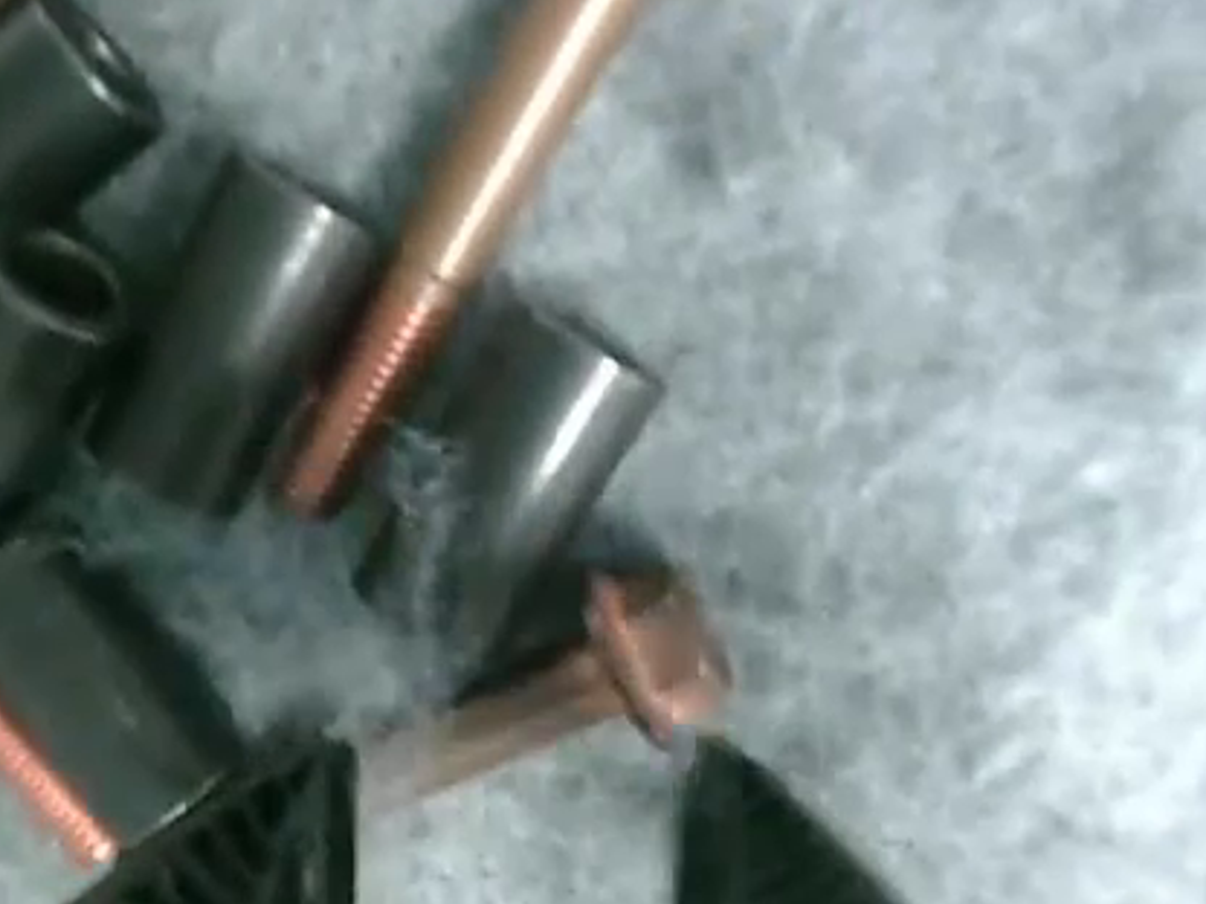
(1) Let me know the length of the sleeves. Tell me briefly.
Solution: around 1.3 inches
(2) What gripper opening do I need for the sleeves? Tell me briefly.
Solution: Close to 0.6 inches.
